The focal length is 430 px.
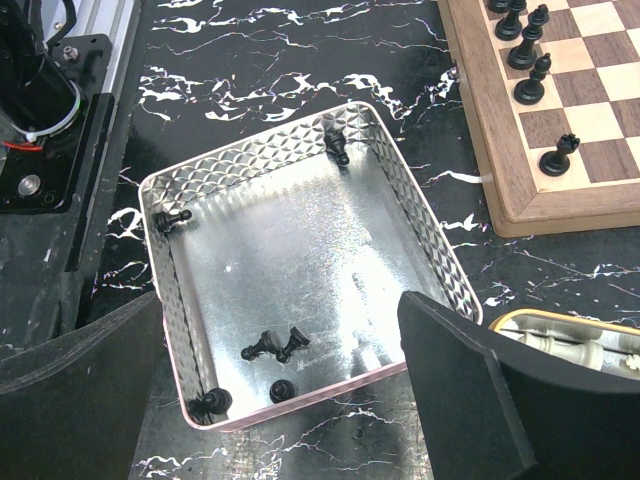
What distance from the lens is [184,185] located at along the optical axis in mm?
311

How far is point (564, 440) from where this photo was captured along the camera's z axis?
6.5cm

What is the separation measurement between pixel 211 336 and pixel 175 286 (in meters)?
0.044

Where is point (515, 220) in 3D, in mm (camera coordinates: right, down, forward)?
(123, -12, 284)

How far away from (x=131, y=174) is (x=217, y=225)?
0.097m

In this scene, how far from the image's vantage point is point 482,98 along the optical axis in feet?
1.057

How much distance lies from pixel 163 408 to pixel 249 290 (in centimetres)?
9.5

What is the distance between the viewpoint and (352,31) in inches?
15.52

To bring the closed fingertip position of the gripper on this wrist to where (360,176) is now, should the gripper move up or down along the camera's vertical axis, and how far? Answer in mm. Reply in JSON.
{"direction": "up", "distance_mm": 68}

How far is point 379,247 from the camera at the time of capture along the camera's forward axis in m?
0.304

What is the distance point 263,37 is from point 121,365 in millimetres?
369

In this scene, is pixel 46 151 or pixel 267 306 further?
pixel 46 151

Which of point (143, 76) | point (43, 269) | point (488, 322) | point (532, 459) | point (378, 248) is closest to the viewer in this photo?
point (532, 459)

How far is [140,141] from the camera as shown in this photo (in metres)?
0.366

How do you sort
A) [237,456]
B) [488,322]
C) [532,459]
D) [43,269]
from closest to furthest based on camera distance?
1. [532,459]
2. [237,456]
3. [488,322]
4. [43,269]

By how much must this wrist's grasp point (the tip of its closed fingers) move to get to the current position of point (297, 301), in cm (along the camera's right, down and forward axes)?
(-0.3, 2.1, 14.4)

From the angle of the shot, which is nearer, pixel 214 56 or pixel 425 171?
pixel 425 171

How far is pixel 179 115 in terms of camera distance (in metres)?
0.373

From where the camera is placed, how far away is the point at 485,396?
0.088 meters

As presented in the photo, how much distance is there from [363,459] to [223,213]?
0.631ft

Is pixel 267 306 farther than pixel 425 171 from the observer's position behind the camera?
No

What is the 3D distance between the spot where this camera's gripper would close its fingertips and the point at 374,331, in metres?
0.145

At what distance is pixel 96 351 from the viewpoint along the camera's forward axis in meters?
0.091

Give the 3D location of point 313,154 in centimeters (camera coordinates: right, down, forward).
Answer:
(-0.6, -6.6, 33.8)

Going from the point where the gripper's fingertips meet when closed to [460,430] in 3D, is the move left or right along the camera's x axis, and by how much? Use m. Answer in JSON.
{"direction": "right", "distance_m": 0.045}

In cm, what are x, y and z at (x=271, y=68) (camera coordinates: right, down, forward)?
(-4.4, -15.3, 38.6)

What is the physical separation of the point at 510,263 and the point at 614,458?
253mm
